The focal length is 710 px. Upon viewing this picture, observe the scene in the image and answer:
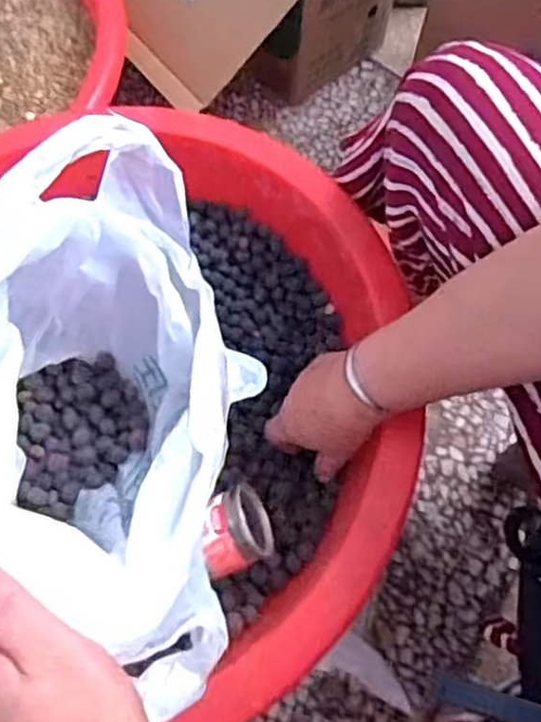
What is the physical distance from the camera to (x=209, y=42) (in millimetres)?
837

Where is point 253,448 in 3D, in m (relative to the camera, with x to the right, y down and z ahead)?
(-0.014, 0.068, 0.642)

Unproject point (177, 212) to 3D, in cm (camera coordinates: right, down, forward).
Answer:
(-6.8, -11.1, 50.3)

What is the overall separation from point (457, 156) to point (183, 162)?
335 mm

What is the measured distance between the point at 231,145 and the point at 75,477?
0.315 meters

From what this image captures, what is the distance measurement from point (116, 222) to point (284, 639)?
296mm

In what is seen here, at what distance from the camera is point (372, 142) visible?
0.564 m

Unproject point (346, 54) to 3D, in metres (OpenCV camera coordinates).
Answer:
(0.113, -0.453, 0.969)

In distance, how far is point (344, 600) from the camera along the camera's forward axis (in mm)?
520

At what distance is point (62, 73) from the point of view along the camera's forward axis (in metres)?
0.802

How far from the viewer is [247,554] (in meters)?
0.565

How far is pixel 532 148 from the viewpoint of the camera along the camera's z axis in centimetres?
40.3

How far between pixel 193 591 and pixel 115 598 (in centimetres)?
5.6

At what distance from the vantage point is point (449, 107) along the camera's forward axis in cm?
41.2

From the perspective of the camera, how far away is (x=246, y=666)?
0.508 metres

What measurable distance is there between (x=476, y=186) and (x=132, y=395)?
33.2 centimetres

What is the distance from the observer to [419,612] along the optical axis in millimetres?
811

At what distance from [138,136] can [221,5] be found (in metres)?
0.495
